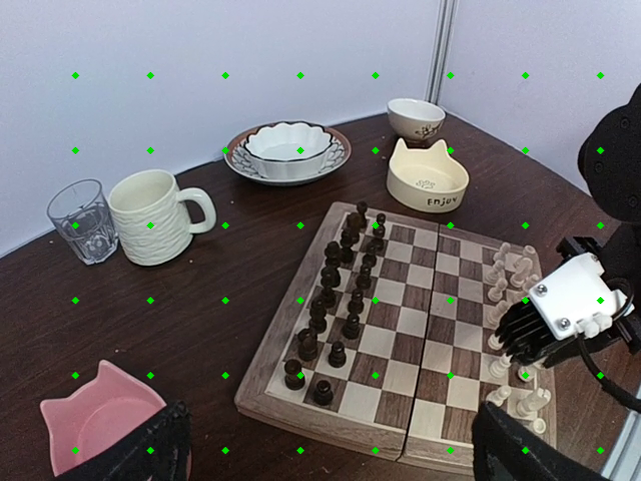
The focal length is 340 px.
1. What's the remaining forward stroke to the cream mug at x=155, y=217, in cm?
Roughly 26.8cm
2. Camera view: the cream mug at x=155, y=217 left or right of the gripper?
Left
